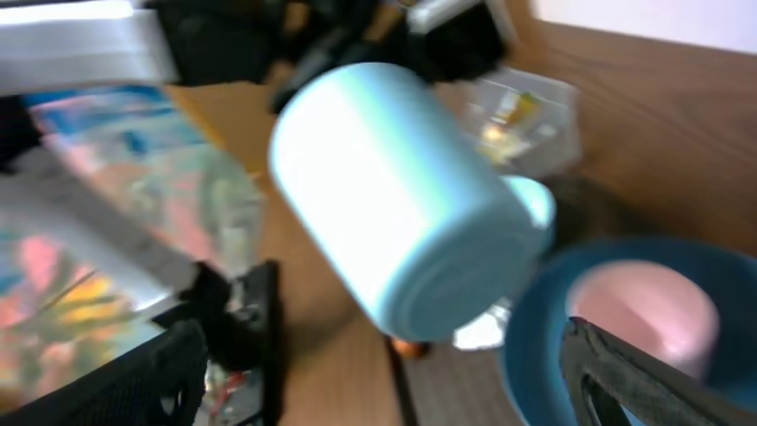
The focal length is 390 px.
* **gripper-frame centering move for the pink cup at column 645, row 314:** 17.3 cm to the right, 9.1 cm down.
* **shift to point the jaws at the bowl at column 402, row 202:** 0.9 cm to the right, 1.9 cm up.
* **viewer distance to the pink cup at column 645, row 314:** 24.4 cm.
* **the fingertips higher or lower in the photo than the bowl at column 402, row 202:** Lower.
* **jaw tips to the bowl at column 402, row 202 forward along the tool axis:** 4.9 cm.
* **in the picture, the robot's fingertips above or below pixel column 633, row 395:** Above.
